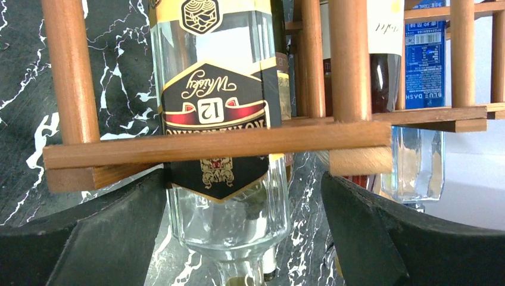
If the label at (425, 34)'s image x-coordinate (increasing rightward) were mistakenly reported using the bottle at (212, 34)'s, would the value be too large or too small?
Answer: Too small
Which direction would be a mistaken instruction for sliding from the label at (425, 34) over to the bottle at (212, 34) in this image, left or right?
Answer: Right
